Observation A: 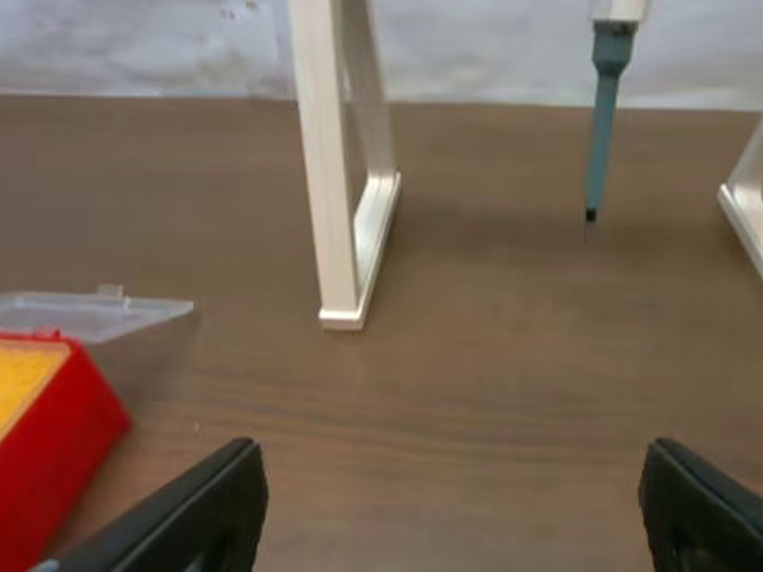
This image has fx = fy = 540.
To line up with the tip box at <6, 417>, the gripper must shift left.
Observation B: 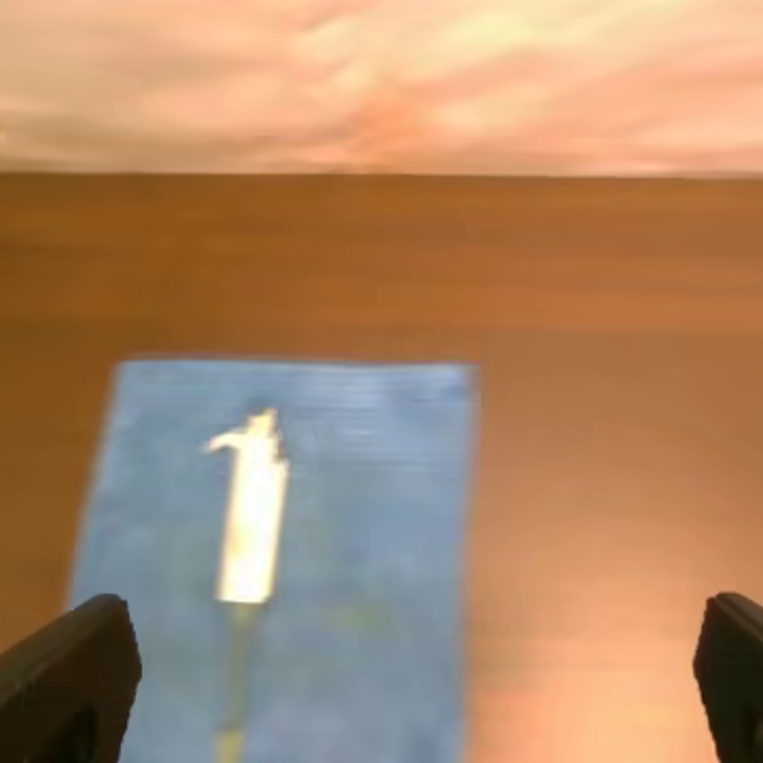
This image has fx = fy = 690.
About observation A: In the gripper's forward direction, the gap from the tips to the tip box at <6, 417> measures 8.9 centimeters.
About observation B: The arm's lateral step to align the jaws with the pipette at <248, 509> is 13.7 centimeters to the left.
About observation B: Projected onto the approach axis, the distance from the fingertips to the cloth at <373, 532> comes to 33.6 centimeters.
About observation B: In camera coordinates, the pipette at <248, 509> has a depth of 52.3 centimeters.
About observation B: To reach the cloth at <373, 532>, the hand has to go left.
